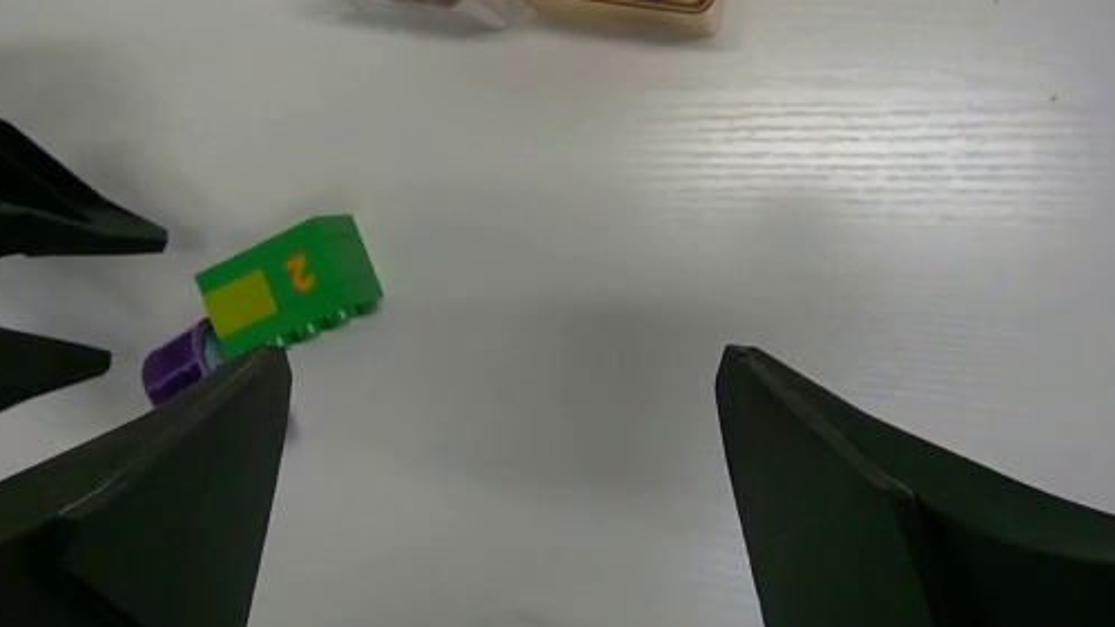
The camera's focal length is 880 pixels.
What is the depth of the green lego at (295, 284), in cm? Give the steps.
Physical size ≈ 6.9 cm
Edges: (211, 319), (365, 255)
Size in the image = √((365 − 211)² + (319 − 255)²) = 167 px
Distance = focal length × physical size ÷ size in the image = 880 × 6.9 ÷ 167 = 36.4 cm
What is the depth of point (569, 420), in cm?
35.3
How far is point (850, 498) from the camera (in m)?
0.092
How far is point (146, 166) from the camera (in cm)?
40.8
